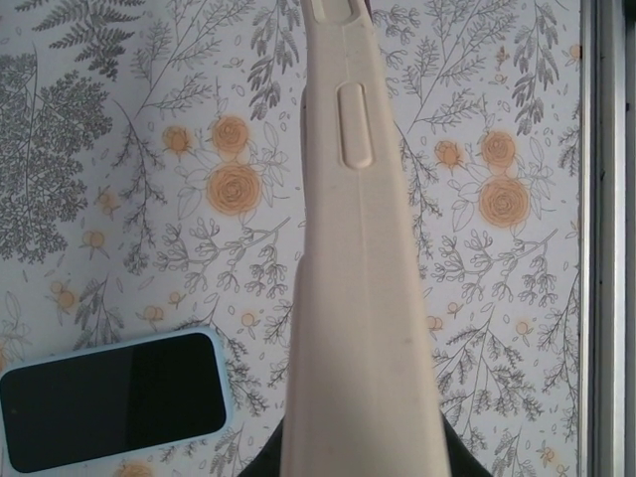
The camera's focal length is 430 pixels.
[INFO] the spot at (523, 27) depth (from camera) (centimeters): 32.4
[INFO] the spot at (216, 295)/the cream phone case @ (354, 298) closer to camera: cream phone case @ (354, 298)
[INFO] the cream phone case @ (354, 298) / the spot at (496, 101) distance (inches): 12.9
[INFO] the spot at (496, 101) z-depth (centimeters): 32.1
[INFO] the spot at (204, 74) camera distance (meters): 0.329
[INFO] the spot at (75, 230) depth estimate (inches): 12.8
